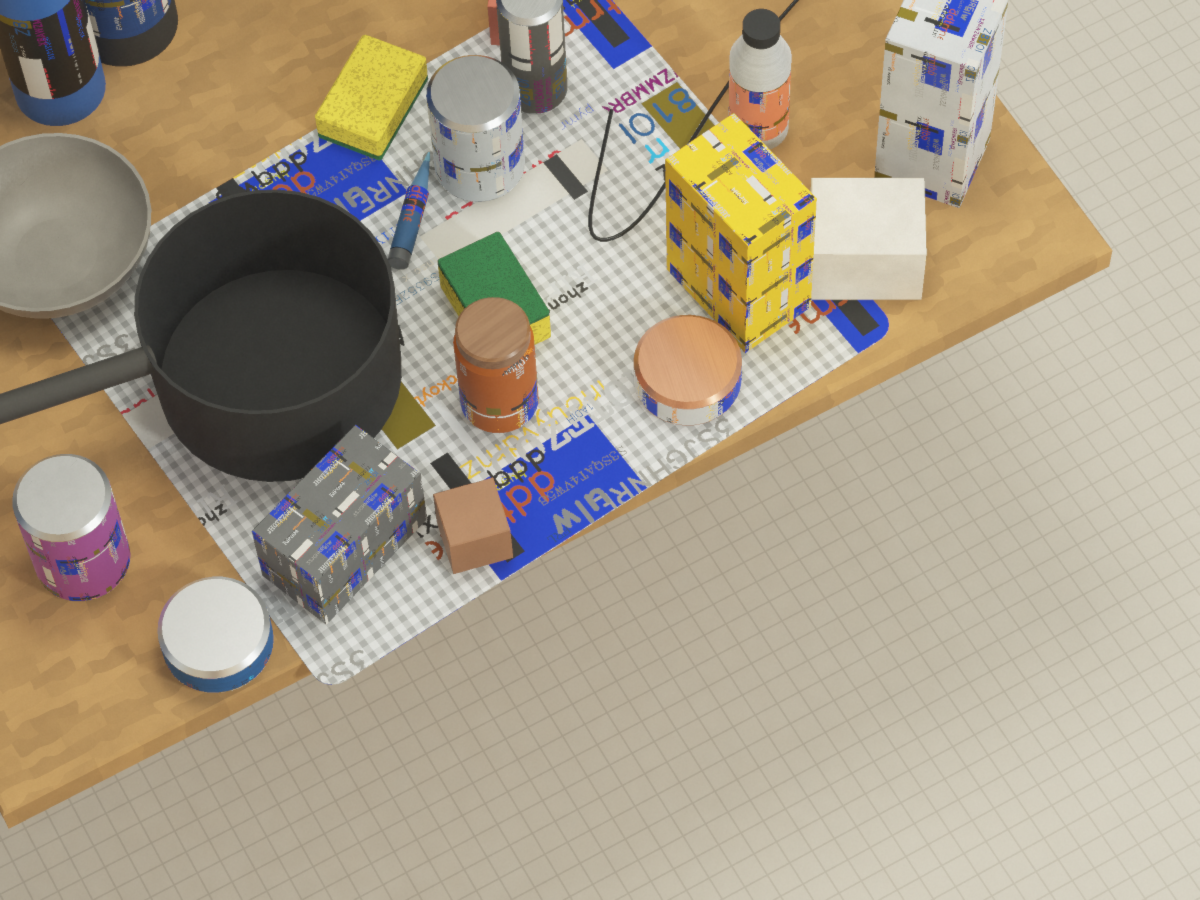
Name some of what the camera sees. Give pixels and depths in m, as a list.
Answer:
- can (476, 127): 2.784 m
- box (739, 232): 2.667 m

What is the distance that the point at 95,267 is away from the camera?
285.3 cm

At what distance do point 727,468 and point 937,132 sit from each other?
2.366 feet

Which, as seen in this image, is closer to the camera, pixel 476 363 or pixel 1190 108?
pixel 476 363

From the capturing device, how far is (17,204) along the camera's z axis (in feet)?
9.433

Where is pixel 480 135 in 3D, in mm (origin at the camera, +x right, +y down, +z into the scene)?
(-94, -248, 2789)

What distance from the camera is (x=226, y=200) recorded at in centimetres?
275.0

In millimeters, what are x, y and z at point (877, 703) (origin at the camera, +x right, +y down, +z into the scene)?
(260, 238, 3318)

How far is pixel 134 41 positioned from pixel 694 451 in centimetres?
59.2

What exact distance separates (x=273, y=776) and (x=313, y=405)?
72.2 cm

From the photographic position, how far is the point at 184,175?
2.899 metres

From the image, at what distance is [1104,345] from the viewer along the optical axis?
11.467 feet

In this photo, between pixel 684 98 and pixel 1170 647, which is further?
pixel 1170 647

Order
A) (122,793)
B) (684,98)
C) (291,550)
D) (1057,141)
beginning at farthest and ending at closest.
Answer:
(1057,141), (122,793), (684,98), (291,550)

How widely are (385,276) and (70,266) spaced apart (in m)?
0.285

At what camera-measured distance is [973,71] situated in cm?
269.5

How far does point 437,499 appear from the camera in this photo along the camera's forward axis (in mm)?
2696

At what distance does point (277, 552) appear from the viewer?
264.9 centimetres
